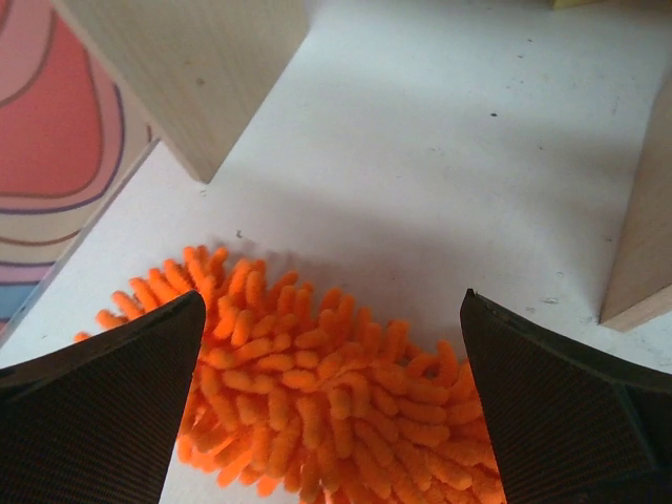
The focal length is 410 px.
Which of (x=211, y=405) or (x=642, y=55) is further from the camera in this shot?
(x=642, y=55)

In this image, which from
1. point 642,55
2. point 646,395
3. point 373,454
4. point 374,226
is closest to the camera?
point 646,395

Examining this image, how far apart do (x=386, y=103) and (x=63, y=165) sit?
24.0cm

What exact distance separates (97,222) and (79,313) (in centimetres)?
6.5

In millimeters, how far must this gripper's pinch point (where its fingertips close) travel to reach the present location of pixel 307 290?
51

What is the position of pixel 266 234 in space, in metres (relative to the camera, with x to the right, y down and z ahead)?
(-0.042, -0.010, 0.248)

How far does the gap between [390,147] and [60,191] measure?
0.814 feet

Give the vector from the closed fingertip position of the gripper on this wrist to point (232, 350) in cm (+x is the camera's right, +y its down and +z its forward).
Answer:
(-4.3, 2.5, 2.9)

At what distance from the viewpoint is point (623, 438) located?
0.065 m

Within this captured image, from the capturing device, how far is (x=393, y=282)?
0.732 feet

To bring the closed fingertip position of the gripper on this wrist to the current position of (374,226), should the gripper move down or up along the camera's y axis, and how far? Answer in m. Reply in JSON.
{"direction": "up", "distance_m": 0.032}

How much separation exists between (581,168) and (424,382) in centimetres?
15.8

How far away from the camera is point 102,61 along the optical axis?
181 millimetres

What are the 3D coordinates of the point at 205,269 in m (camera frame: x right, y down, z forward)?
(-0.065, 0.009, 0.203)

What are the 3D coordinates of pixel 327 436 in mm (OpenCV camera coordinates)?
(-3, 70, 155)

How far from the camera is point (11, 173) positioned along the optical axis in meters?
0.274

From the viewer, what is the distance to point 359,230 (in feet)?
0.785

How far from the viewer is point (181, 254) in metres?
0.252

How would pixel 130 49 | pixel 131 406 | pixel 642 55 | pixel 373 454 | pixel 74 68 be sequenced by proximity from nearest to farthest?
pixel 131 406 < pixel 373 454 < pixel 130 49 < pixel 642 55 < pixel 74 68

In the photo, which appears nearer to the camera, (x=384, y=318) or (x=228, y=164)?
(x=384, y=318)

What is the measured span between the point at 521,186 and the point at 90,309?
0.264 meters

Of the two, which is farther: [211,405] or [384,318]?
[384,318]

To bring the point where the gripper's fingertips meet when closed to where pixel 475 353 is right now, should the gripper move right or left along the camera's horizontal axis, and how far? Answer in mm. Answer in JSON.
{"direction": "right", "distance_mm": 47}

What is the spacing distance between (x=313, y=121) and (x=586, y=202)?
173 mm

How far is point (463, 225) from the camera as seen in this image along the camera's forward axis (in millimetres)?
231

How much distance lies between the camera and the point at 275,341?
0.175 m

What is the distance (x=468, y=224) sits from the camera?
230mm
